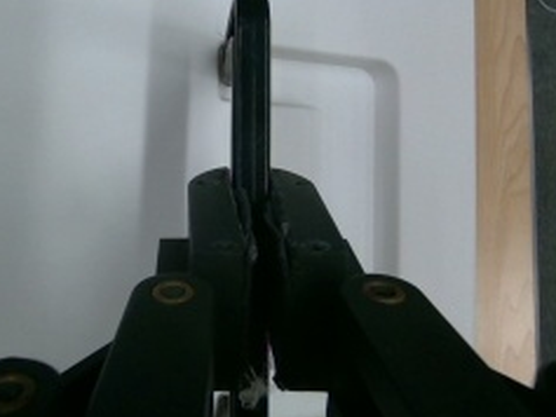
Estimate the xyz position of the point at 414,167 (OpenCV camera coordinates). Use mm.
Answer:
(97, -31, 389)

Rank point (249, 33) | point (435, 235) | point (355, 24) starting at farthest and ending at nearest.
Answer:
point (435, 235)
point (355, 24)
point (249, 33)

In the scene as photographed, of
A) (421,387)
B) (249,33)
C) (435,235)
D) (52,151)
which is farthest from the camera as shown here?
(435,235)

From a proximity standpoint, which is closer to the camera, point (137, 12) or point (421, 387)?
point (421, 387)

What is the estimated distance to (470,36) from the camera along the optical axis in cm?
41.1

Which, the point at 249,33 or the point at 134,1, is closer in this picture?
the point at 249,33

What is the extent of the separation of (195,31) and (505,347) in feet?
1.08

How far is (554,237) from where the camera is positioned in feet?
4.21

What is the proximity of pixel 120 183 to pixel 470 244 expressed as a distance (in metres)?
0.26

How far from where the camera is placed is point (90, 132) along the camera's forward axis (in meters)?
0.29

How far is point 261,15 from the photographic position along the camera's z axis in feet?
0.34

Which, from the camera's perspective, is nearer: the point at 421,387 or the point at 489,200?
the point at 421,387

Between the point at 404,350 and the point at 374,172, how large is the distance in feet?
1.04

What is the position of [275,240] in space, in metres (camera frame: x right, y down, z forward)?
(-0.001, 0.005, 0.087)

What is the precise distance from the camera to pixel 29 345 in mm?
279

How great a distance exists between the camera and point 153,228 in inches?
12.14

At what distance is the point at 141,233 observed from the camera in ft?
1.00

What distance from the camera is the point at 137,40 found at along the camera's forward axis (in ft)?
1.00

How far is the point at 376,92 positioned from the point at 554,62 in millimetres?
1115

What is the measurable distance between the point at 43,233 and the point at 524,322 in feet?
1.19

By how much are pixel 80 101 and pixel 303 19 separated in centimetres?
16.3

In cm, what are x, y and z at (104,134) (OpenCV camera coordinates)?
(-10.5, -4.5, 29.6)

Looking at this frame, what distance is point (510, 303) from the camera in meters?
0.42
